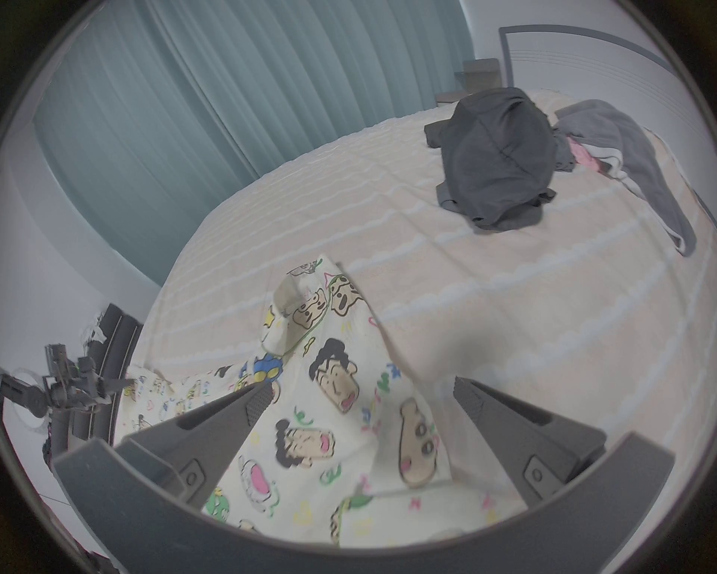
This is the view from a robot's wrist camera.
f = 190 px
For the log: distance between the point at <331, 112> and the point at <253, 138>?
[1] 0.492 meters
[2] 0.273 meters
1
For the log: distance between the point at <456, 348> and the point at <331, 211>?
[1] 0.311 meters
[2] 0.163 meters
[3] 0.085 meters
1
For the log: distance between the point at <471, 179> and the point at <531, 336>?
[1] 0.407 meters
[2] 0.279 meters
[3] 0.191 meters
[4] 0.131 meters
3
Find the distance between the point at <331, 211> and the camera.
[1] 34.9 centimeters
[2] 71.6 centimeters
1
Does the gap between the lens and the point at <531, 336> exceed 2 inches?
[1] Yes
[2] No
1
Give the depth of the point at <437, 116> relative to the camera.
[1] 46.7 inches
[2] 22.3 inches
2
